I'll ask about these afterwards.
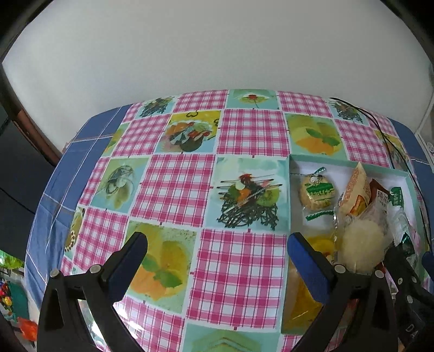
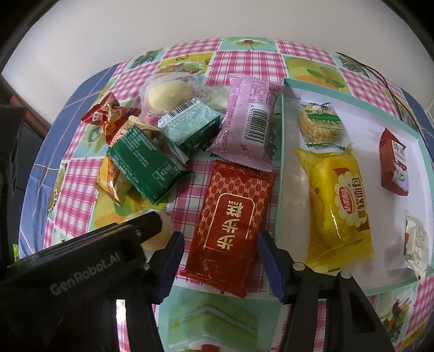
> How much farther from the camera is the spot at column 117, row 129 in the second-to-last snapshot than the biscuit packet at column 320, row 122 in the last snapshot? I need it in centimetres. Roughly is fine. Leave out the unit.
23
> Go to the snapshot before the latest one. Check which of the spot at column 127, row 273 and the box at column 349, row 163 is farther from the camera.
box at column 349, row 163
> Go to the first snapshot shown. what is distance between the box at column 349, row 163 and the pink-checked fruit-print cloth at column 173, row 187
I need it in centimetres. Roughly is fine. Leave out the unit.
28
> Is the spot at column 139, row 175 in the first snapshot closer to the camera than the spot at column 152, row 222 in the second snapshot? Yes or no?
no
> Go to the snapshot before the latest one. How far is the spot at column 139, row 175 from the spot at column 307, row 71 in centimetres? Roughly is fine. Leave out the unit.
44
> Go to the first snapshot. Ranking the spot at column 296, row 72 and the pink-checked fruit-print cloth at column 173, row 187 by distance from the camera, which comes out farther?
spot at column 296, row 72
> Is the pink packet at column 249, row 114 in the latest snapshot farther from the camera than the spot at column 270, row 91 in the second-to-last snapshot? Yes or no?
no
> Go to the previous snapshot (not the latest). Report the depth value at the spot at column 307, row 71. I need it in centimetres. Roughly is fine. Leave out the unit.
29
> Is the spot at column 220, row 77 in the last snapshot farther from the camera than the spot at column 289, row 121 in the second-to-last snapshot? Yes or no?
no
